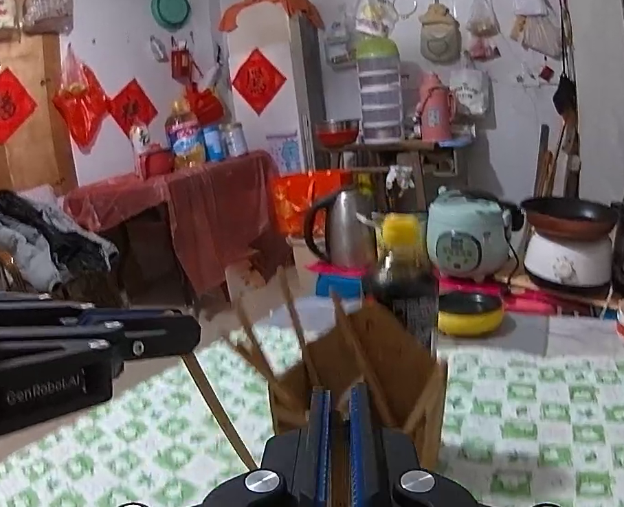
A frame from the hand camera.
nearer item, the spot at pixel [429, 278] vs the spot at pixel [198, 304]: the spot at pixel [429, 278]
the spot at pixel [415, 92] range from camera: 93.1 inches
camera-to-spot at pixel [310, 470] distance: 3.2 inches
more distant of the spot at pixel [0, 411] / the spot at pixel [82, 57]: the spot at pixel [82, 57]
Distance (the spot at pixel [409, 325], the spot at pixel [415, 92]): 91.1 inches
range to the spot at pixel [409, 325]: 14.4 inches
line length the spot at pixel [198, 304] to the spot at pixel [310, 470]: 85.9 inches
